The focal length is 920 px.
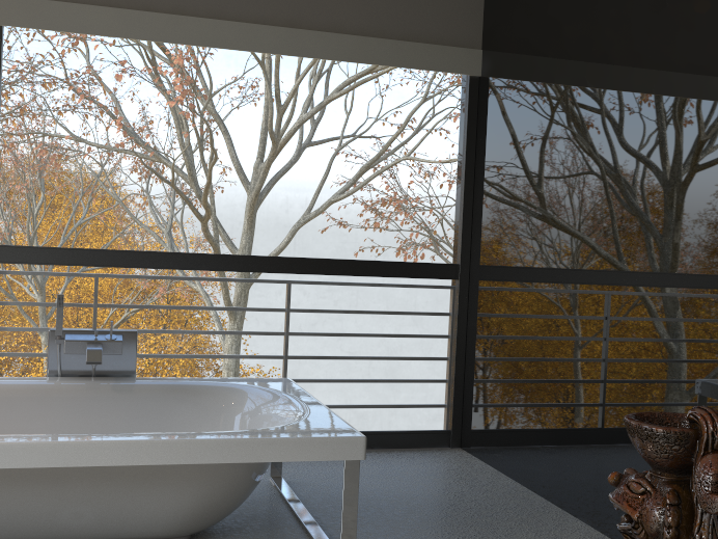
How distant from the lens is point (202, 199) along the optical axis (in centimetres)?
1650

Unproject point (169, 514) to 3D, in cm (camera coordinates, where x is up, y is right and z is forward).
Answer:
(-90, -70, 340)

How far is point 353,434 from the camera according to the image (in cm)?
329

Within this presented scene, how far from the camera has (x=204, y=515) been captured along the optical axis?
3.48 m

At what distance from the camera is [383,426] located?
7.12 meters

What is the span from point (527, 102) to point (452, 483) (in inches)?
78.0

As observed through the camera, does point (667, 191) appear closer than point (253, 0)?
Yes

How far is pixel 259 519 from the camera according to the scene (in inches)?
153

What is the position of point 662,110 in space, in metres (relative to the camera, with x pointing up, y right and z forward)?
(0.62, 1.19, 3.60)

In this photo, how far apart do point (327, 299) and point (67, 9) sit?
3010mm

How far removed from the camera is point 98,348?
13.5 ft

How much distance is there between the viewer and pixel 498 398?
495 centimetres

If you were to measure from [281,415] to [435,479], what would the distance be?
121cm

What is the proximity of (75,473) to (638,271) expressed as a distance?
229cm

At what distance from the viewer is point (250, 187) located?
18038 millimetres

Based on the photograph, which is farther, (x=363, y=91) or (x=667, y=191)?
(x=363, y=91)

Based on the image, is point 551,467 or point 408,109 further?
point 408,109

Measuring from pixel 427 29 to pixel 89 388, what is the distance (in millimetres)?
2727

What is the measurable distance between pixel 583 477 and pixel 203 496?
5.61 feet

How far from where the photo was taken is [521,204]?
477cm

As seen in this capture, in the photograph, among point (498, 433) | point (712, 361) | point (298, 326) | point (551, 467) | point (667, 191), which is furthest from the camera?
point (298, 326)

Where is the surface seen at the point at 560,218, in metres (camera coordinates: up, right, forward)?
(0.24, 0.96, 4.36)

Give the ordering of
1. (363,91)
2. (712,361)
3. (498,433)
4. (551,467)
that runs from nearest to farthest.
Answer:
(712,361) → (551,467) → (498,433) → (363,91)
